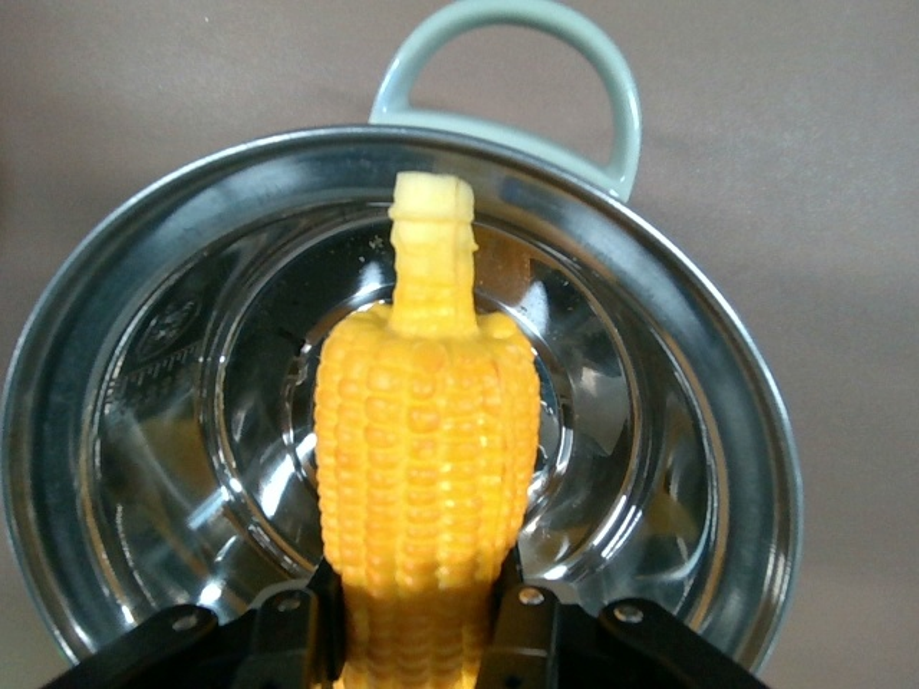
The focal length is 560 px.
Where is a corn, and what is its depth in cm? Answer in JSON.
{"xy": [424, 458], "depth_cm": 10.8}
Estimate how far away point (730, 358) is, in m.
0.14
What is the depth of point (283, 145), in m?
0.13
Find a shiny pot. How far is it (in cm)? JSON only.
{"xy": [145, 432], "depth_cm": 19.7}
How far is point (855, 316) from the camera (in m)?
0.27
